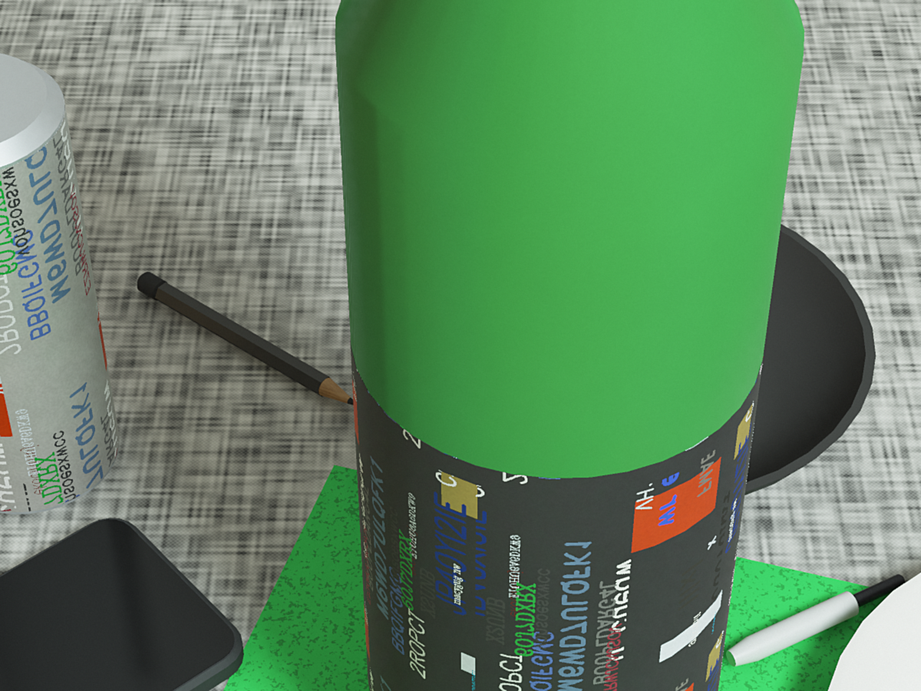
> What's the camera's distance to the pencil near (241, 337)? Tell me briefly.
Close to 65.9 cm.
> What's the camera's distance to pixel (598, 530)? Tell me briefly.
Close to 42.0 cm.
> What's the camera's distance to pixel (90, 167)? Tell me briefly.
Close to 73.3 cm.
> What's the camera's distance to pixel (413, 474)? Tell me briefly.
Close to 42.5 cm.
